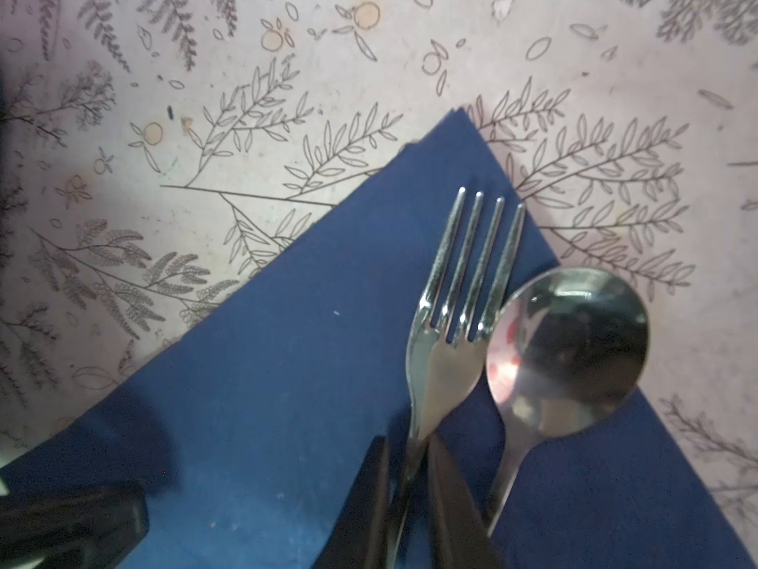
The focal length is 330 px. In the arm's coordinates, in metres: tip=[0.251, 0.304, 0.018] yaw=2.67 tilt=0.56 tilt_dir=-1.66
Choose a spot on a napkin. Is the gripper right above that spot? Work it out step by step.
Napkin: pixel (244, 424)
Going straight down, the gripper lands at: (405, 456)
Offset right in the image ≈ -0.055 m
Offset up in the image ≈ 0.003 m
Image right, in the arm's axes = (cos(yaw), sin(yaw)) = (cos(2.67), sin(2.67)) = (-0.891, 0.454)
Image up, in the arm's axes = (-sin(yaw), cos(yaw)) = (-0.454, -0.891)
Move = offset right × image right + offset up × image up = -0.055 × (-0.891, 0.454) + 0.003 × (-0.454, -0.891) = (0.048, -0.028) m
New position = tip + move = (0.251, 0.304) + (0.048, -0.028) = (0.299, 0.276) m
Distance to move = √(0.048² + (-0.028)²) = 0.056 m
Lined up (within 0.02 m)? 0.056 ≥ 0.02, so no
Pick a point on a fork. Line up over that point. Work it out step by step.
Fork: pixel (444, 366)
Going straight down, the gripper lands at: (405, 456)
Offset right in the image ≈ 0.011 m
Offset up in the image ≈ 0.025 m
Image right, in the arm's axes = (cos(yaw), sin(yaw)) = (cos(2.67), sin(2.67)) = (-0.891, 0.454)
Image up, in the arm's axes = (-sin(yaw), cos(yaw)) = (-0.454, -0.891)
Move = offset right × image right + offset up × image up = 0.011 × (-0.891, 0.454) + 0.025 × (-0.454, -0.891) = (-0.021, -0.017) m
New position = tip + move = (0.251, 0.304) + (-0.021, -0.017) = (0.230, 0.287) m
Distance to move = √((-0.021)² + (-0.017)²) = 0.027 m
Lined up before moving (within 0.02 m)? 0.027 ≥ 0.02, so no
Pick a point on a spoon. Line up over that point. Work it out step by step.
Spoon: pixel (569, 337)
Going straight down, the gripper lands at: (405, 456)
Offset right in the image ≈ 0.044 m
Offset up in the image ≈ 0.033 m
Image right, in the arm's axes = (cos(yaw), sin(yaw)) = (cos(2.67), sin(2.67)) = (-0.891, 0.454)
Image up, in the arm's axes = (-sin(yaw), cos(yaw)) = (-0.454, -0.891)
Move = offset right × image right + offset up × image up = 0.044 × (-0.891, 0.454) + 0.033 × (-0.454, -0.891) = (-0.054, -0.009) m
New position = tip + move = (0.251, 0.304) + (-0.054, -0.009) = (0.197, 0.295) m
Distance to move = √((-0.054)² + (-0.009)²) = 0.055 m
Lined up before moving (within 0.02 m)? 0.055 ≥ 0.02, so no
